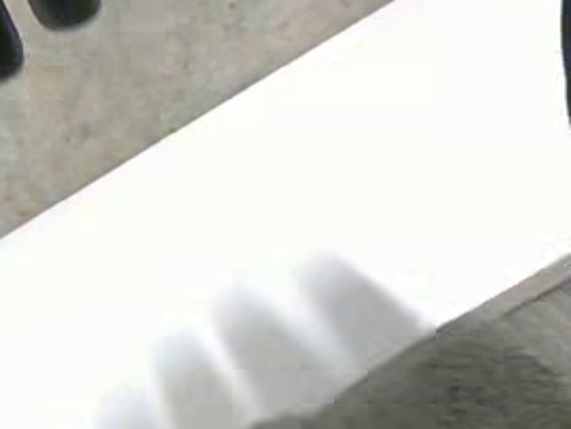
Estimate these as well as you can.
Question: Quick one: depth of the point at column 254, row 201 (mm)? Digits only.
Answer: 366

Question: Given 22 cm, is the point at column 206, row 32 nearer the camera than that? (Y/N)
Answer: N

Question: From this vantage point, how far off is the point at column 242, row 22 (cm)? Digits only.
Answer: 53.4

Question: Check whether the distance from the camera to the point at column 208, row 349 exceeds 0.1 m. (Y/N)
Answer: Y

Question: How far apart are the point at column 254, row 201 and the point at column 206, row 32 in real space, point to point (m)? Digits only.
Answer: 0.199

